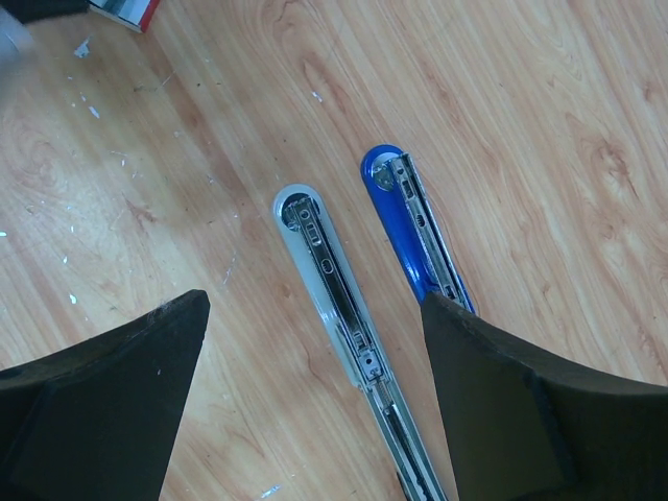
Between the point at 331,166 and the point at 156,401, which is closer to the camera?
the point at 156,401

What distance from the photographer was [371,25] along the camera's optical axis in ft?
1.002

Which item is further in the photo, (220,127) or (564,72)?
(564,72)

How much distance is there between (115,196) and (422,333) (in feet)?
0.789

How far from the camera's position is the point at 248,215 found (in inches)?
11.35

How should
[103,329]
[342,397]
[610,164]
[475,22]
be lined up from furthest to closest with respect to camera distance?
[610,164], [475,22], [342,397], [103,329]

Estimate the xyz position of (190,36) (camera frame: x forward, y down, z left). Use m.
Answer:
(0.282, -0.148, 0.098)

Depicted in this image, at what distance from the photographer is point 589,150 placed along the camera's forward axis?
13.32 inches

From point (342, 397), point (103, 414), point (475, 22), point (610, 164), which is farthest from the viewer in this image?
point (610, 164)

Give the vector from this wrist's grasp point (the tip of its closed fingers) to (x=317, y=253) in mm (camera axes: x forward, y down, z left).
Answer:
(121, -16, 2)

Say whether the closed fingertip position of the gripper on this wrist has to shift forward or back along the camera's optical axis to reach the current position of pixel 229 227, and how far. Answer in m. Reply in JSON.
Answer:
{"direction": "forward", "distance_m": 0.137}

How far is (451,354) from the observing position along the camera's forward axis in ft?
0.381

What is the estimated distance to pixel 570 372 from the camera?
77 mm

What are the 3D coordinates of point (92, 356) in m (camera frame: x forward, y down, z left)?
(0.086, 0.023, 0.051)

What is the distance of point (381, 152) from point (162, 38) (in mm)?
173

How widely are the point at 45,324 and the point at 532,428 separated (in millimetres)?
296

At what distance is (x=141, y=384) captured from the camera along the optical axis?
0.099 metres

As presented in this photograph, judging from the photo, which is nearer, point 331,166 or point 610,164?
point 331,166

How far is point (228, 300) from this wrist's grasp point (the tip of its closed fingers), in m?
0.152

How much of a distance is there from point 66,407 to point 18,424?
0.011m

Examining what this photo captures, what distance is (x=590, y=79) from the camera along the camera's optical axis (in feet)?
1.112

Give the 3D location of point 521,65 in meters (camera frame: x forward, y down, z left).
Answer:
(0.327, -0.149, -0.155)

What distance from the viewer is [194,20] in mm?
282

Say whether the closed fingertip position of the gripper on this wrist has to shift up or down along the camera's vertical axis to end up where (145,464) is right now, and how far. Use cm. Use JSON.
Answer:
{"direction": "down", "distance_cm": 3.5}

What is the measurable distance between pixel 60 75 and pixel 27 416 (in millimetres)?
281

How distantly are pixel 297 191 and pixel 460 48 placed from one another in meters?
0.175

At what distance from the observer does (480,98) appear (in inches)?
12.63
